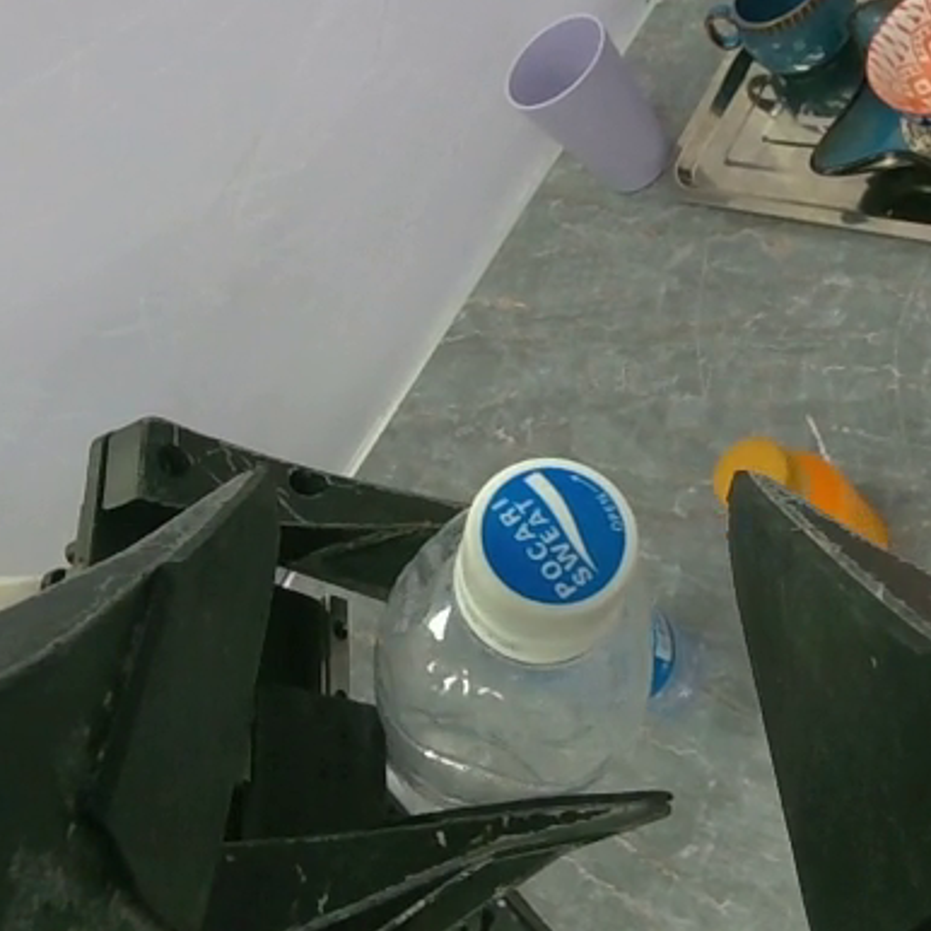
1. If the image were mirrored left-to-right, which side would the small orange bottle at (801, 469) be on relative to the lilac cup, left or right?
left
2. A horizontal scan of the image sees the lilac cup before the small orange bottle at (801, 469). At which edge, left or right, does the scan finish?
right
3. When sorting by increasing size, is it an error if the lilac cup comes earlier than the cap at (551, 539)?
yes
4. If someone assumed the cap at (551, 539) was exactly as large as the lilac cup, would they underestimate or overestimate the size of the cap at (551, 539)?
overestimate
